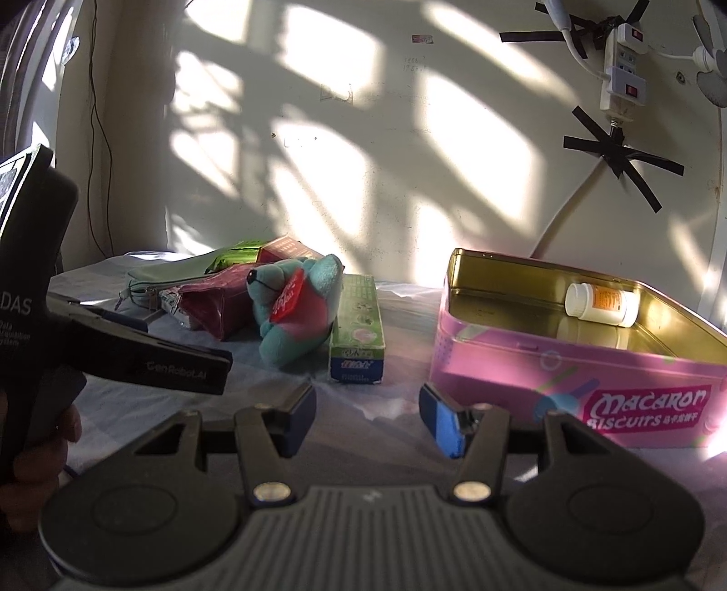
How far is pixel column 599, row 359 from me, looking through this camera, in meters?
0.160 m.

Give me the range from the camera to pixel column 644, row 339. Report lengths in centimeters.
35.5 cm.

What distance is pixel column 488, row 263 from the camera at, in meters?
0.454 m.

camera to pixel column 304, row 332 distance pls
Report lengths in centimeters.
25.6 cm.

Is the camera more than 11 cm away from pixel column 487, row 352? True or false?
True.

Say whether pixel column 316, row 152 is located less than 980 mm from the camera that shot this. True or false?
True.

